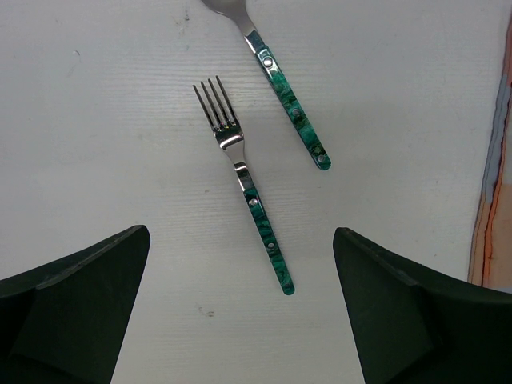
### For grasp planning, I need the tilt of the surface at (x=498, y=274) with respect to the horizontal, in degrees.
0 degrees.

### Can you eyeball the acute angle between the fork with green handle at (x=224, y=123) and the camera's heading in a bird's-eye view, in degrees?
20 degrees.

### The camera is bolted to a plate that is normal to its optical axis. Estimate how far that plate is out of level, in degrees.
14 degrees.

